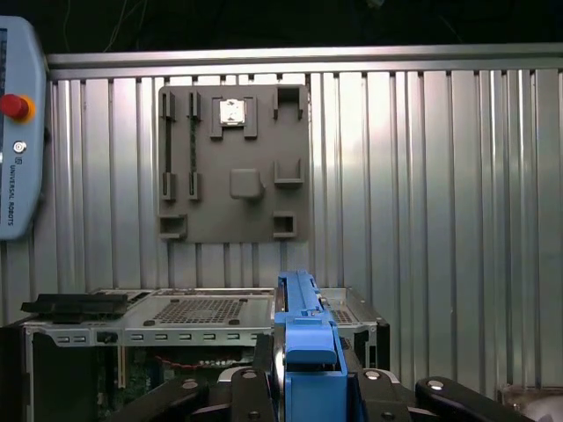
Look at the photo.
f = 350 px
Please tell me whether pixel 35,21 or pixel 227,85 is farther from the camera. pixel 35,21
Please tell me whether pixel 190,303 or pixel 109,207 is farther from the camera. pixel 109,207
Please tell me whether pixel 296,245 or pixel 279,367 is farther from the camera. pixel 296,245
Measure the straight-line distance from pixel 190,303 to pixel 559,102. 57 cm
